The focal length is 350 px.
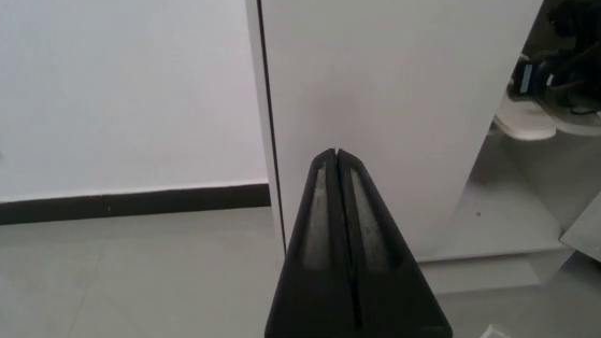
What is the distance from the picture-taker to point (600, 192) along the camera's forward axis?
0.49 metres

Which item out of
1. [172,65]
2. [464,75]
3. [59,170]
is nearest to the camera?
[464,75]

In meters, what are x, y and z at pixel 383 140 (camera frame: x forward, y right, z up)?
(0.361, 0.085, 0.029)

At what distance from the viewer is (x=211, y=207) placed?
744 mm

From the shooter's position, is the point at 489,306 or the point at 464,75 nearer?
the point at 464,75

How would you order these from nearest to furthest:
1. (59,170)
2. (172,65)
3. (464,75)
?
(464,75), (172,65), (59,170)

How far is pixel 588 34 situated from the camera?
35.0cm

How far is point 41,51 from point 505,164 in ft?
2.68

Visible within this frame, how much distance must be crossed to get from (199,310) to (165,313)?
60 millimetres

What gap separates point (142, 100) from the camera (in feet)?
1.94

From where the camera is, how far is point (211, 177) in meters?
0.71

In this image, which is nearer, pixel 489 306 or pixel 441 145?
pixel 441 145

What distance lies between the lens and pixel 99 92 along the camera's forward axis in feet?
1.90

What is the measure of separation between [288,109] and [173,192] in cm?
47.2

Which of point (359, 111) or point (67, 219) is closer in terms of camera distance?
point (359, 111)

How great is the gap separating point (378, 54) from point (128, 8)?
39.5 centimetres

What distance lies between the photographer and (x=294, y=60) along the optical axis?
0.971ft

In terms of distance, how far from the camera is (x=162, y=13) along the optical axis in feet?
1.67

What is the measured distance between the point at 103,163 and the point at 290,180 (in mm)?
459

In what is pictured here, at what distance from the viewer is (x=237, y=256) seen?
2.241 ft

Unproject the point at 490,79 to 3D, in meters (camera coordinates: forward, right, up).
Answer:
(0.323, 0.177, 0.084)

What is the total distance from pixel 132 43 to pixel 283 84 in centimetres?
34.6

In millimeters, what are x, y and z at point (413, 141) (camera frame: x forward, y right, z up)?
(366, 118, 29)
